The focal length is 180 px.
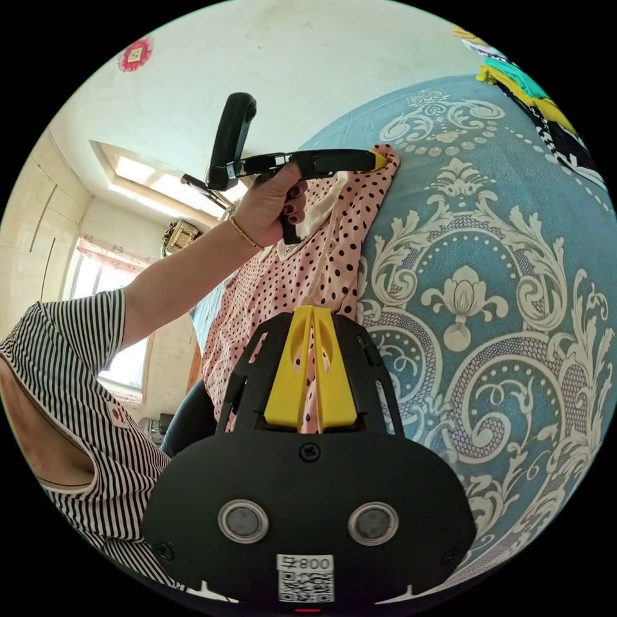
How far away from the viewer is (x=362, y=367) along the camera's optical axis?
7.7cm

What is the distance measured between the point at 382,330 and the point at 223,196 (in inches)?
59.69

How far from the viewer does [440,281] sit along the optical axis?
0.123 metres

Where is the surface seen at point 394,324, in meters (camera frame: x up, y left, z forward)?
(-0.009, -0.073, 0.145)

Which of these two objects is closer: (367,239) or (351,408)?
(351,408)

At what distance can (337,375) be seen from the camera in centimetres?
7.5

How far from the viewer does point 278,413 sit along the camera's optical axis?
0.060 meters

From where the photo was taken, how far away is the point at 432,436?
9.1cm

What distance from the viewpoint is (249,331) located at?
0.311m

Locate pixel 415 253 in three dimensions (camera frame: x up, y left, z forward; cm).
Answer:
(5.6, -9.7, 14.5)

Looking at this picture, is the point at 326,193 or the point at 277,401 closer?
the point at 277,401

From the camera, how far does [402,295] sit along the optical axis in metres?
0.146

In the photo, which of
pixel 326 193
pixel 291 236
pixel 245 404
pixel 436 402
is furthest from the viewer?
pixel 326 193

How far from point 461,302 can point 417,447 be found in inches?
4.43

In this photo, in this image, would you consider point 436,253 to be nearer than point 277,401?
No

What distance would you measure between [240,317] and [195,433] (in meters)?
0.437

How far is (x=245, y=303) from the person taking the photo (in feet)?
1.212

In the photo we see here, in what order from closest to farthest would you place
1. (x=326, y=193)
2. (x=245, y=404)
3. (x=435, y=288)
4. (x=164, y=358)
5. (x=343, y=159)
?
(x=245, y=404) < (x=435, y=288) < (x=343, y=159) < (x=326, y=193) < (x=164, y=358)

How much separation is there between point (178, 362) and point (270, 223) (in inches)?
166.03

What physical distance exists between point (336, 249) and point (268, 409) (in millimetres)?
192

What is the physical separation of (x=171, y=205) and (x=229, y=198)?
1.468 meters

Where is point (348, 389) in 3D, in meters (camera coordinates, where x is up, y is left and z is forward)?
(-0.031, -0.016, 0.069)

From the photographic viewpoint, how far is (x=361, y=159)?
6.26 inches
